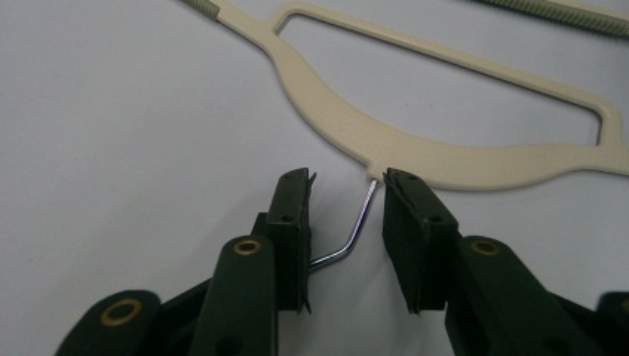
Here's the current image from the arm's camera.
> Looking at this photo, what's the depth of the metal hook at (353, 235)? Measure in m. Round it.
Approximately 0.11 m.
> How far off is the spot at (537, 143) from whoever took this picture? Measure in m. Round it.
Its depth is about 0.12 m.
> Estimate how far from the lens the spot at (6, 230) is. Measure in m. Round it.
0.11 m.
